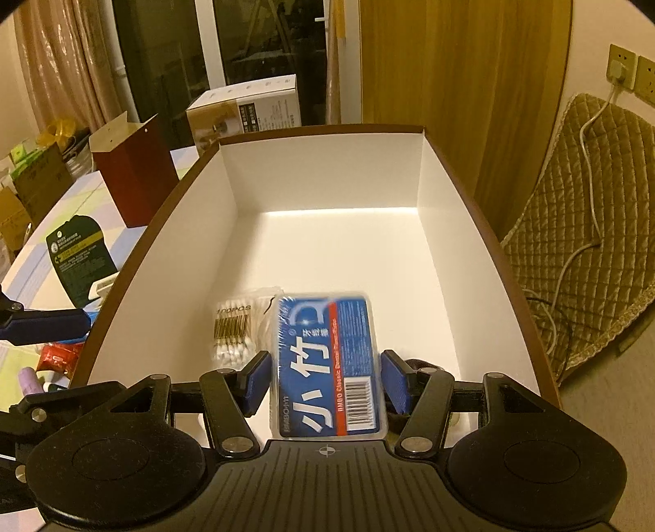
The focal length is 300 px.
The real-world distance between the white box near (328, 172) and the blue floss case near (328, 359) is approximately 27.0 centimeters.
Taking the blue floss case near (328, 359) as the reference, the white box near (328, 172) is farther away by 21.4 centimeters.
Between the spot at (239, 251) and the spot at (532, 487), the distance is 35.3 centimeters.
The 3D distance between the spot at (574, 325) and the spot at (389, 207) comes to 45.9 centimeters.
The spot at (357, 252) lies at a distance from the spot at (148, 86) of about 190.6 centimeters.
